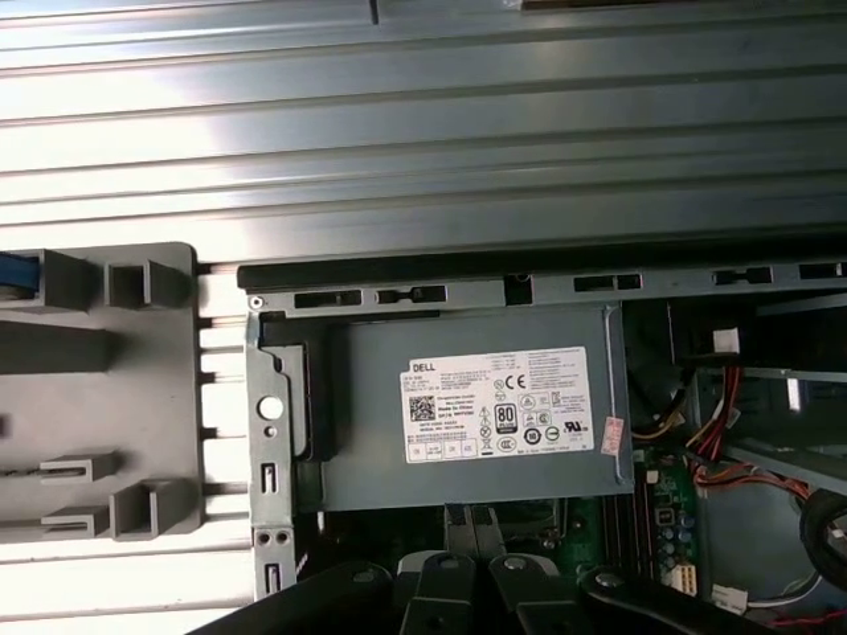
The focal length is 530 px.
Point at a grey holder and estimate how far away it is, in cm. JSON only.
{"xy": [113, 398], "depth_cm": 37.0}
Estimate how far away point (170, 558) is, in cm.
37.0
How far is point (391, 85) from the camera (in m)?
0.386
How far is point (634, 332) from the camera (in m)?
0.367
